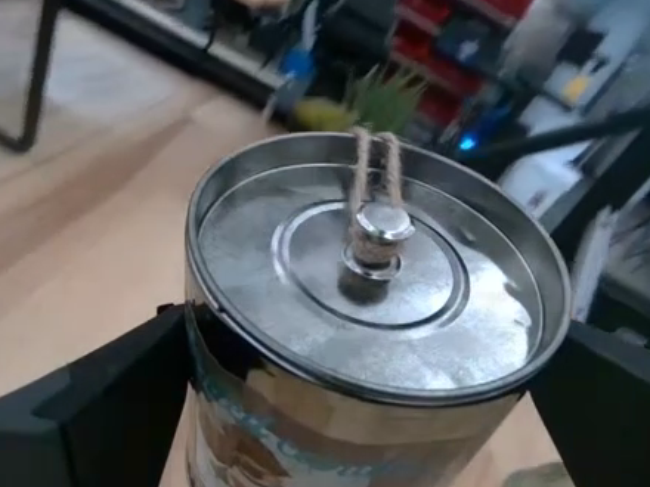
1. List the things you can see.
I can see a metal-lidded container, a knob with twine, dark gripper fingers, a light wood-toned surface, a spiky green plant-like item, red shapes and a blue light.
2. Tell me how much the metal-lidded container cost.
I can't tell its price from the photo.
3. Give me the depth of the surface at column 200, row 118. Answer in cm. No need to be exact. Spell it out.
Fifty centimetres
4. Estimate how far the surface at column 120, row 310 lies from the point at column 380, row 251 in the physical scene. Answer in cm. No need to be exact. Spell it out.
Twenty-one centimetres
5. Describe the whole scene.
A round container with a shiny metal lid sits between two dark gripper fingers, and a loop of twine is tied around the knob on the lid. Below and to the left is a light wood-toned surface. The background is blurry and cluttered, with red shapes, a spiky green plant-like item and a small glowing blue light.
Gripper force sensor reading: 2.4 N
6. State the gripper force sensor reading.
2.4 N
